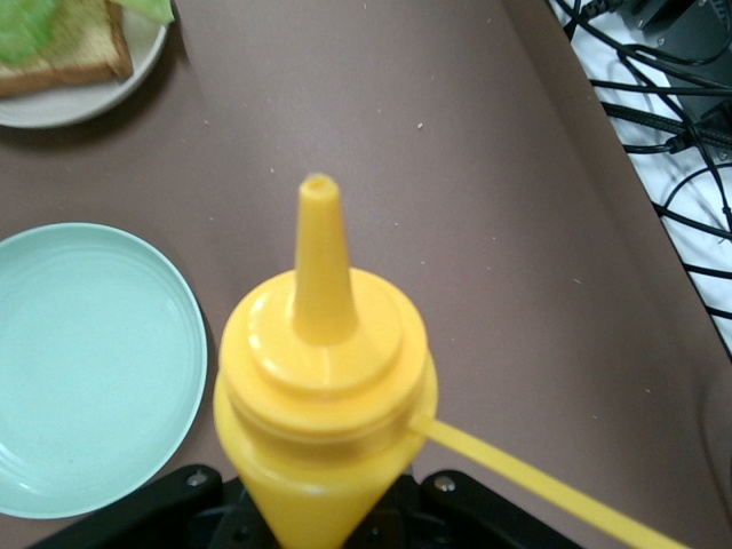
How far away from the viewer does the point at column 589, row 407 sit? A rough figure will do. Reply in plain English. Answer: The point at column 589, row 407 has a depth from the camera of 33 cm.
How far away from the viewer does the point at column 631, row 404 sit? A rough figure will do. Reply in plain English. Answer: The point at column 631, row 404 has a depth from the camera of 33 cm.
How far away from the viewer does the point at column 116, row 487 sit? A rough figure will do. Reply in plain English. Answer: The point at column 116, row 487 has a depth from the camera of 29 cm.
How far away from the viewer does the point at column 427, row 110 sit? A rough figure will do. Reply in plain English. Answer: The point at column 427, row 110 has a depth from the camera of 36 cm.
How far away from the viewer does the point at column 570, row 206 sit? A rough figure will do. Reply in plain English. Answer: The point at column 570, row 206 has a depth from the camera of 35 cm.
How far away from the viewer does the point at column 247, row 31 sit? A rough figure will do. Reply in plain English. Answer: The point at column 247, row 31 has a depth from the camera of 37 cm.
